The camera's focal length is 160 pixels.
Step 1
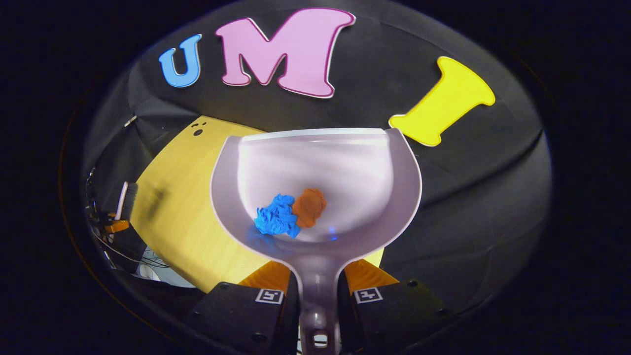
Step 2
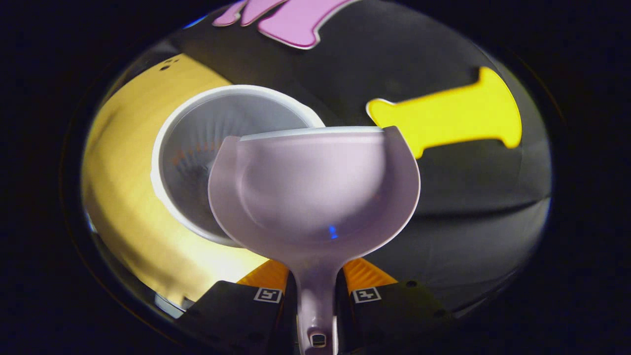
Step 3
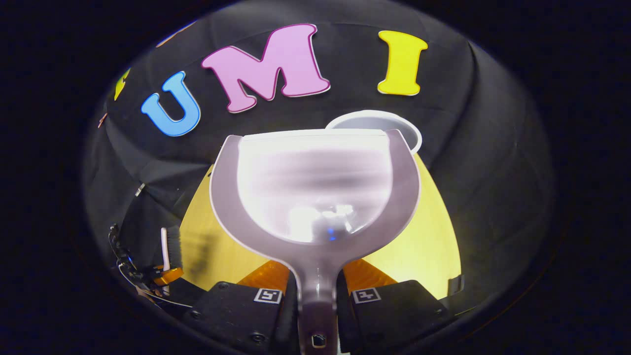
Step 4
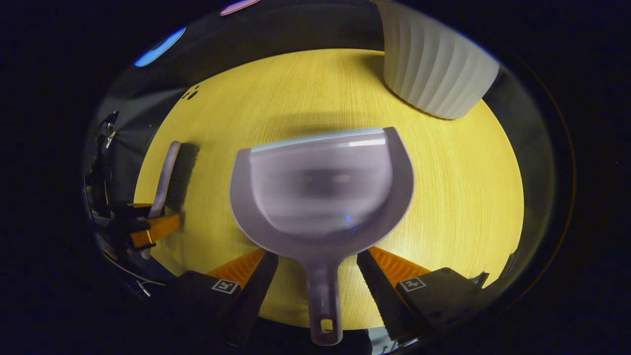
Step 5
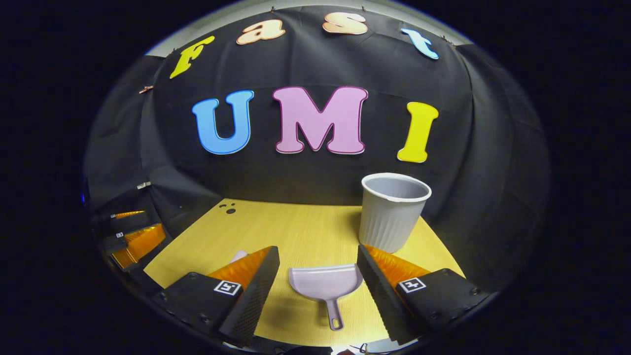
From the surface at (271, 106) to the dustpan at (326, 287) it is 0.667 m.
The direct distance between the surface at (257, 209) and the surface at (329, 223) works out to 0.344 m.
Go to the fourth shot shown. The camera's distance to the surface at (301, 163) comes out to 0.154 m.
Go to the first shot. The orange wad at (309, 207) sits 0.149 m from the camera.
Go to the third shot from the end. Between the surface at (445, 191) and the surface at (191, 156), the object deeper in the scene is the surface at (191, 156).
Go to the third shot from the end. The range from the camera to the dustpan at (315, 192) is 0.157 m.
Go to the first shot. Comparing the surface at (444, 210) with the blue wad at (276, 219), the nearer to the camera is the blue wad at (276, 219).
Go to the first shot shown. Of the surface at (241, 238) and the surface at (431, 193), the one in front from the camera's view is the surface at (241, 238).
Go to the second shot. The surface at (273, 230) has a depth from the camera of 0.145 m.
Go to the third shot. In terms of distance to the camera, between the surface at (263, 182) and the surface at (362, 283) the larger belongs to the surface at (263, 182).
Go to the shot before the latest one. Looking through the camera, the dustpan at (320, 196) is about 0.147 m away.
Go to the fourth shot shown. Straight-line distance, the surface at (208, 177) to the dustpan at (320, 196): 0.158 m.
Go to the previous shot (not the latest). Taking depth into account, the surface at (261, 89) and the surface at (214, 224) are 0.278 m apart.
